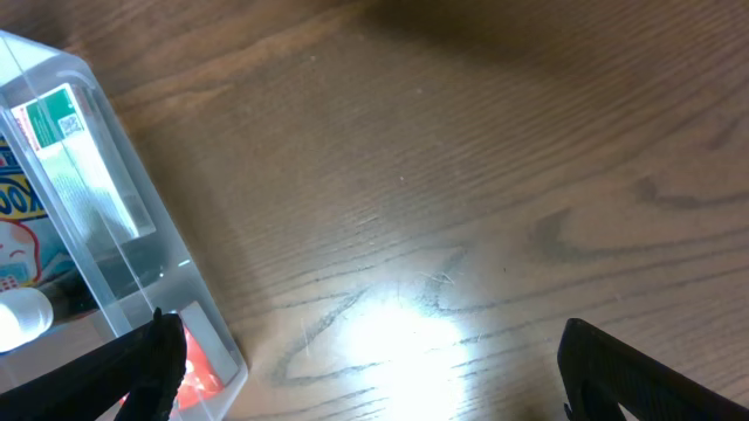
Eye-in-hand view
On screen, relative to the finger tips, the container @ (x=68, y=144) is higher.
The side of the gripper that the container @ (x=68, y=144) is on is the left.
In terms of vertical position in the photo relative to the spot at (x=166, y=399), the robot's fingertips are further up.
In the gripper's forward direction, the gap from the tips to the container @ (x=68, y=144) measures 19.0 cm.
